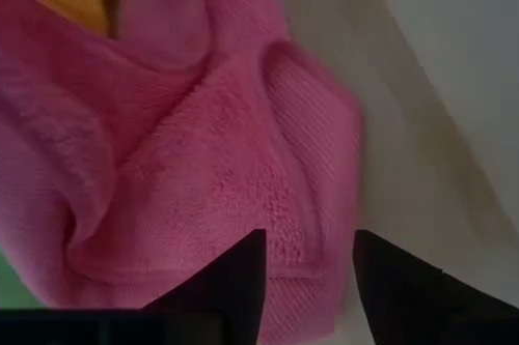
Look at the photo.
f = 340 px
### How far forward until the jaws are level with the pink cloth near x=152, y=143?
Options: 3.4 inches | 1.9 inches
1.9 inches

### From the jaws, how far left or right is the pink cloth near x=152, y=143?
Options: 2.7 inches left | 2.7 inches right
2.7 inches left

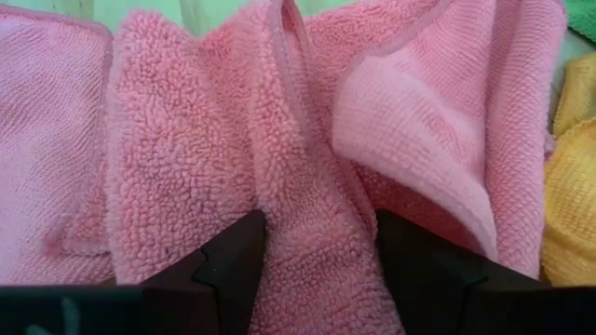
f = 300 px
### How far forward until the jaws are level with the towel near x=54, y=50?
Options: 0.4 inches | 0.7 inches | 2.3 inches | 1.3 inches
2.3 inches

### From the jaws, how far left or right is the cloth near x=570, y=236?
Options: 3.0 inches right | 3.0 inches left
3.0 inches right

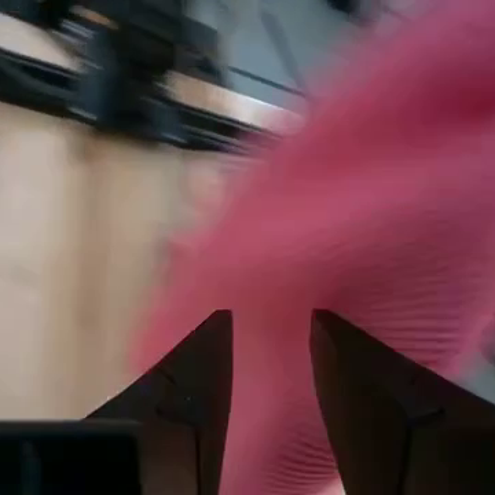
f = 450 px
### How far forward until the jaws are level with the pink cloth near x=393, y=215?
0.8 inches.

### From the jaws, how far left or right is the pink cloth near x=393, y=215?
Options: 1.3 inches left | 1.3 inches right
1.3 inches right

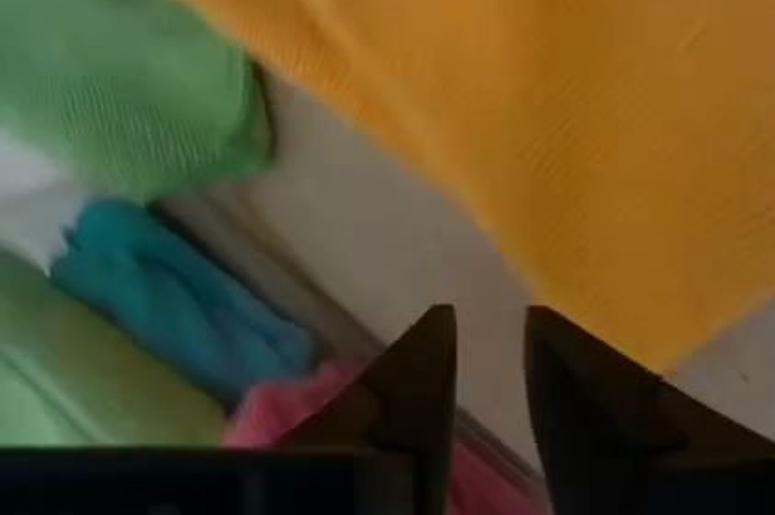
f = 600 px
### How far forward until the jaws are level with the green towel near x=2, y=2?
Options: 5.9 inches | 3.1 inches | 1.7 inches | 11.1 inches
3.1 inches

### From the jaws, how far left or right is the green towel near x=2, y=2?
Options: 5.3 inches right | 5.3 inches left
5.3 inches left

